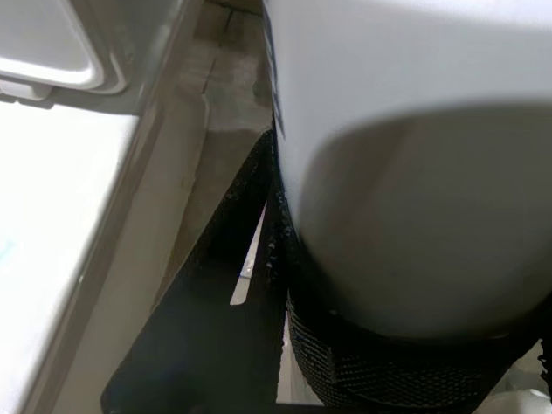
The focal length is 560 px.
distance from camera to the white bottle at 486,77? Approximately 5.0 centimeters.
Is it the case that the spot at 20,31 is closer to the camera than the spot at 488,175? no
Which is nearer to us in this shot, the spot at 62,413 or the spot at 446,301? Going with the spot at 446,301.
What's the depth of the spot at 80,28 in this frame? About 24.6 centimeters from the camera.
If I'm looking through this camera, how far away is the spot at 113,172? I'd say 32.1 centimeters.
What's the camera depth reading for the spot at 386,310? The spot at 386,310 sits about 8.4 centimeters away.
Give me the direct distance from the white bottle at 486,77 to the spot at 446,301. The distance is about 3.8 centimeters.
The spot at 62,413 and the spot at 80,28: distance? Best guess: 21.9 centimeters.
